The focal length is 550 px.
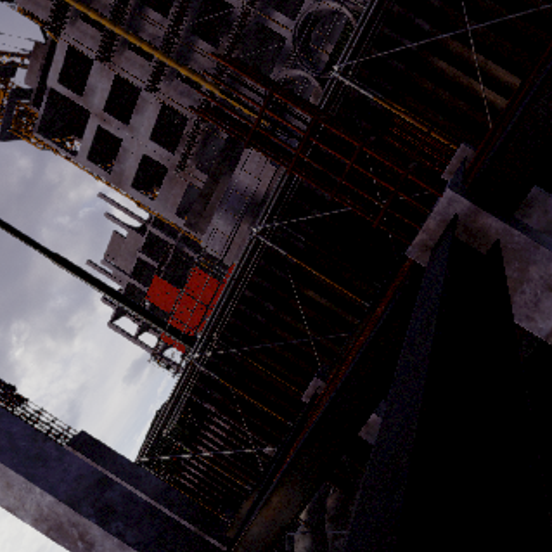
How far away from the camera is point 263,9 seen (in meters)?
36.5

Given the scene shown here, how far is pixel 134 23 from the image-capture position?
3954 cm

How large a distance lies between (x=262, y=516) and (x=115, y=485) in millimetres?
1972

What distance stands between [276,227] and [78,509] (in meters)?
9.39

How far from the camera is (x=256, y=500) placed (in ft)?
25.5

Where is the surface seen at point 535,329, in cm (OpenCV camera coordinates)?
(200, 42, 405)

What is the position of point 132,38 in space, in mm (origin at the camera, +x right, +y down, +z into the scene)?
(-9062, -15233, 37493)

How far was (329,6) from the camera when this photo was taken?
42.6ft

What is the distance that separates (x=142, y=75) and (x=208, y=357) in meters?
30.1

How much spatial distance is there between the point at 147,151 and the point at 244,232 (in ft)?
84.7

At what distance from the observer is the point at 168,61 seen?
37085 millimetres

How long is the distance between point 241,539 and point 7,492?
2.73m

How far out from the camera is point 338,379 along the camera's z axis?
789 centimetres

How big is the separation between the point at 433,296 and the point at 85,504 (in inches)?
212

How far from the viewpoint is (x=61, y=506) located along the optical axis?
20.7 ft

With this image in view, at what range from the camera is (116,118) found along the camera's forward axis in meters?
42.5

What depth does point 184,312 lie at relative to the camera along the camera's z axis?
71841mm

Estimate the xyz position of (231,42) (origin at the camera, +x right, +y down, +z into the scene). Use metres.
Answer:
(-2.72, -14.93, 36.52)
